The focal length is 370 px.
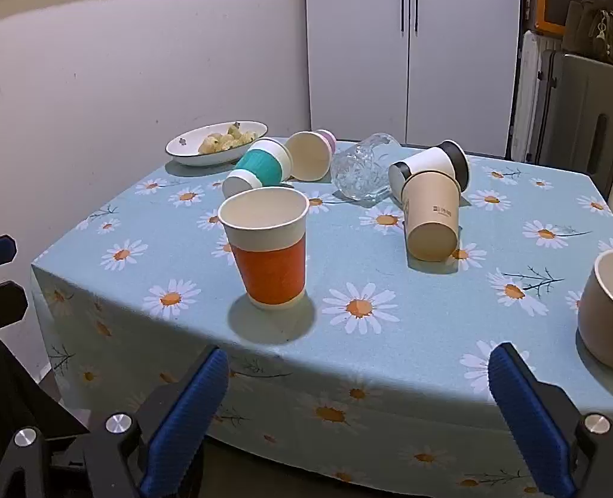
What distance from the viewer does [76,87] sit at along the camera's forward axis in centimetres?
67.7

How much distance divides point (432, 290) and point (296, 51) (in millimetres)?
1650

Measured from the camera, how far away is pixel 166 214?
0.507m

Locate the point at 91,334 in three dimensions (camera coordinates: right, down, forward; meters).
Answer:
(-0.286, 0.108, 0.415)

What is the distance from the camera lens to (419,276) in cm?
34.8

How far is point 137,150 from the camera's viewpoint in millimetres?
922

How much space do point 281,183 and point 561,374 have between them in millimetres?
428

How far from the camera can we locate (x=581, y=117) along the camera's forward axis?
0.914m

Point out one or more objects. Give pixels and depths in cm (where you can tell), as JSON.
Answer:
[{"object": "orange-banded paper cup", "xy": [268, 251], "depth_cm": 28.2}, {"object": "beige paper cup", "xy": [432, 221], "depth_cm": 33.4}, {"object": "teal-banded cup", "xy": [259, 171], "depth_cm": 47.3}, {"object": "pink cup", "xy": [310, 154], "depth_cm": 53.0}, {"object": "daisy tablecloth", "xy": [420, 335], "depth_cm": 28.5}, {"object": "glass", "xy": [364, 168]}]

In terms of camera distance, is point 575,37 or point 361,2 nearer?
point 575,37

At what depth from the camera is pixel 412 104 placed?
161.9 centimetres

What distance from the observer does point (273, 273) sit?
0.298 meters

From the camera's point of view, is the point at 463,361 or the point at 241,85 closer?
the point at 463,361

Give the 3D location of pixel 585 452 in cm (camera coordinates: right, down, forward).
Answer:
(6.0, 4.6, 5.4)

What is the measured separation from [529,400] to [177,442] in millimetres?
89

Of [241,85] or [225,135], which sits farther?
[241,85]

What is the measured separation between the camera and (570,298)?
0.289m

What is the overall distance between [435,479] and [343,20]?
5.891ft
